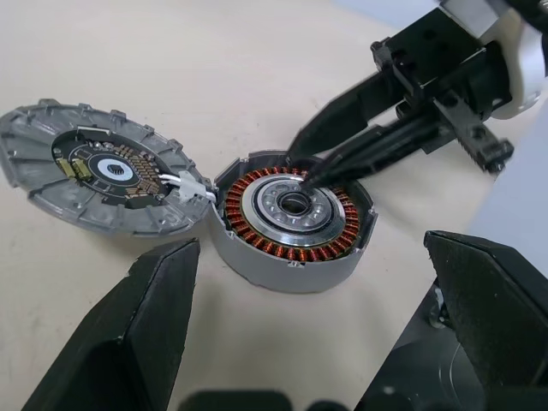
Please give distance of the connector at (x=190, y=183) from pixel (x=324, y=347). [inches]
Roughly 4.0 inches
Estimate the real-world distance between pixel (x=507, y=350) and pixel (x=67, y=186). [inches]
Roughly 5.4 inches
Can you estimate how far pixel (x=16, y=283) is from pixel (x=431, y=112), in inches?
Roughly 8.1 inches
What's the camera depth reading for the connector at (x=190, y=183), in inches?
Roughly 6.4 inches
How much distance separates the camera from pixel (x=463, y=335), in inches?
Roughly 3.2 inches
